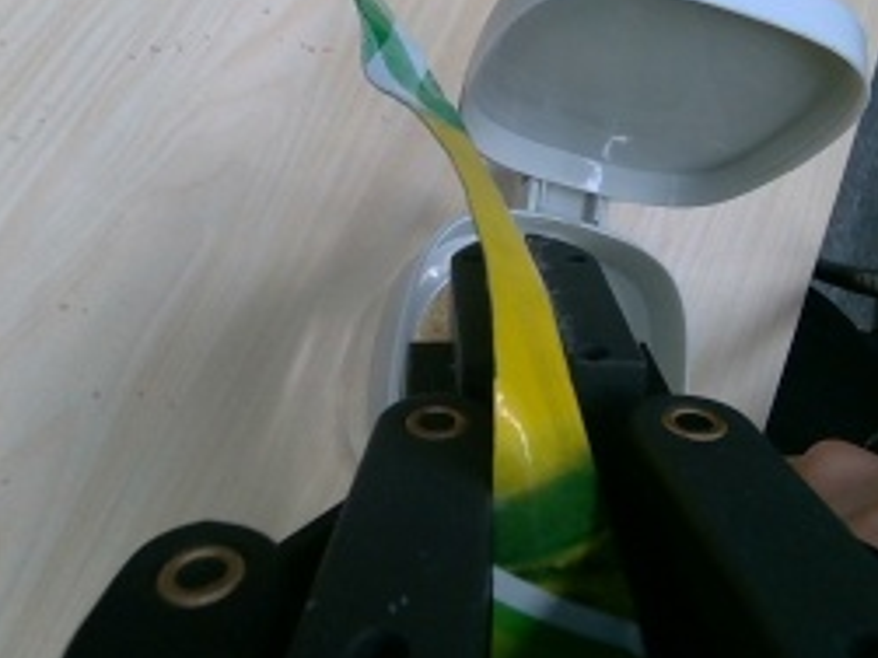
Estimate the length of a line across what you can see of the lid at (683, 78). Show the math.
Real size ≈ 7.4 cm
Edges: (483, 28), (852, 121)
Size in the image = sqrt((852 - 483)^2 + (121 - 28)^2) = 381 px
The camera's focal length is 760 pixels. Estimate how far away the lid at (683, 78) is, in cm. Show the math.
Distance = focal length * real size / size in the image = 760 * 7.4 / 381 = 14.8 cm
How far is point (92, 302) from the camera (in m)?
0.260
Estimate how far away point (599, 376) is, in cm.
8.4
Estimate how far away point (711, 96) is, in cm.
16.0
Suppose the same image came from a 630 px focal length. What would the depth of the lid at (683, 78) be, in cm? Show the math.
Distance = focal length * real size / size in the image = 630 * 7.4 / 381 = 12.2 cm
